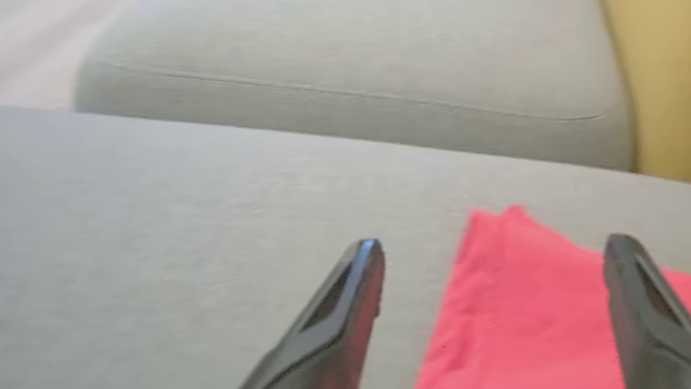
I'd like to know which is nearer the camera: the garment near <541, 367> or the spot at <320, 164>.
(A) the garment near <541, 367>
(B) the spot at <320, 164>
(A)
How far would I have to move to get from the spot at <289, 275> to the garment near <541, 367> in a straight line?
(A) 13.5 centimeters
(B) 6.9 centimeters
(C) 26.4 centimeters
(A)
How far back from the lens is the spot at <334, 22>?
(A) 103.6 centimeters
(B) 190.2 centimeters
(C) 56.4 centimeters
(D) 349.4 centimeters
(C)
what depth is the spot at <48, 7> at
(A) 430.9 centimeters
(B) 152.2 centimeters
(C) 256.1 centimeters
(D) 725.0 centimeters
(B)
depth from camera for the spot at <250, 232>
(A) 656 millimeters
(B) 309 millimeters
(B)
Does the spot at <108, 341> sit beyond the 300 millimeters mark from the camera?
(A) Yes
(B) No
(B)
